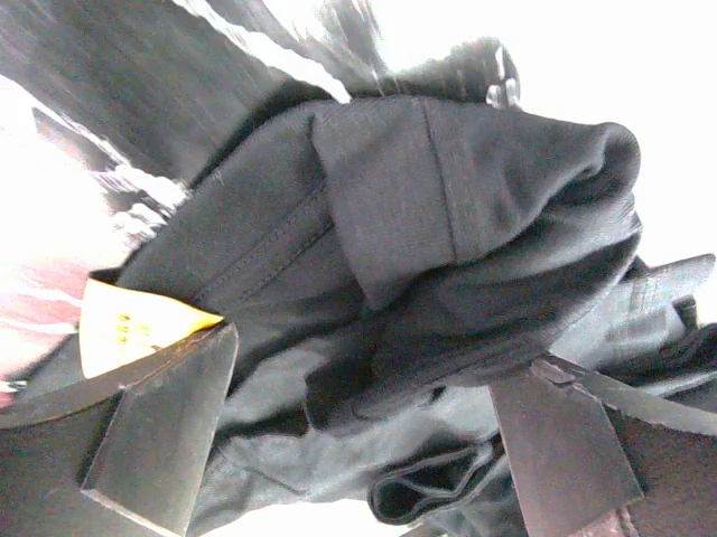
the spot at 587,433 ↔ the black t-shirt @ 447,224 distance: 53mm
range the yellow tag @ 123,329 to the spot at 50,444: 68mm
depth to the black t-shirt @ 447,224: 106mm
